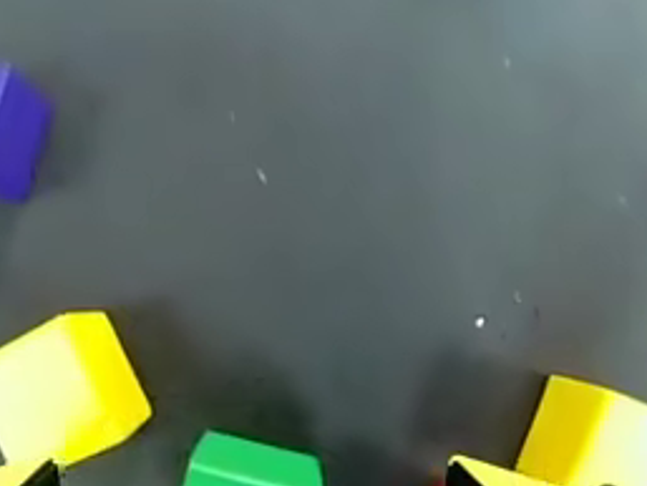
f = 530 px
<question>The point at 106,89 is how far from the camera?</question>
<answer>139mm.</answer>
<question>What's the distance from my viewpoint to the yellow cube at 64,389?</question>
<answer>101mm.</answer>
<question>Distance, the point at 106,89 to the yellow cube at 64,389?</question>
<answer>86mm.</answer>
